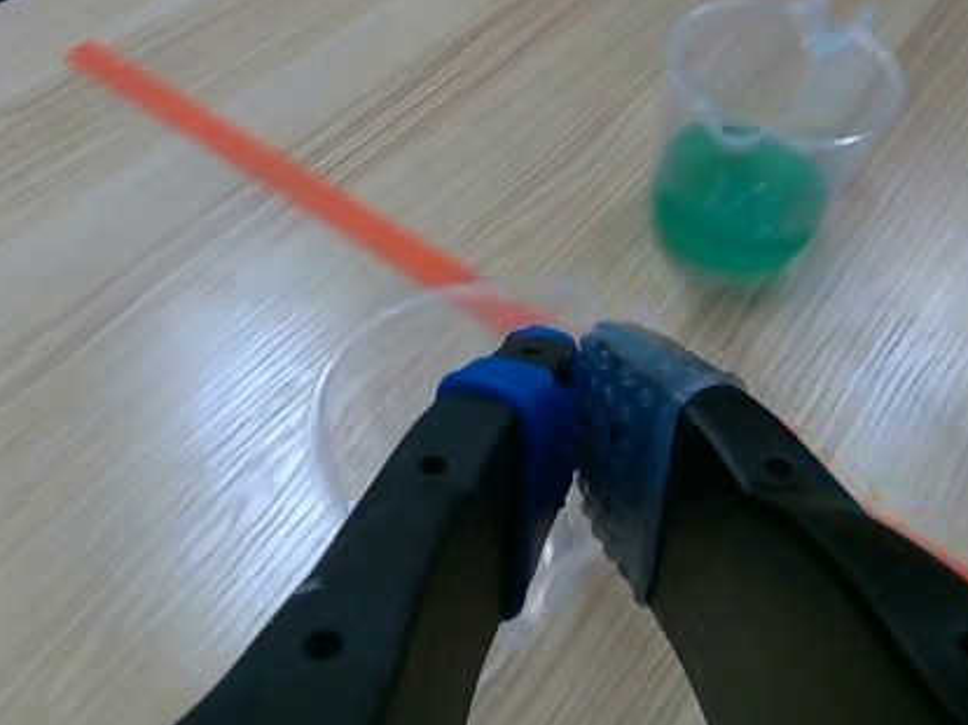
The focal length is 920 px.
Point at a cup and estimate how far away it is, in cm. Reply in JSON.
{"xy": [782, 92], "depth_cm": 41.0}
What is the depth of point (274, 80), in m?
0.468
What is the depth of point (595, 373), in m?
0.105
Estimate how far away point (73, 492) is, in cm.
32.0
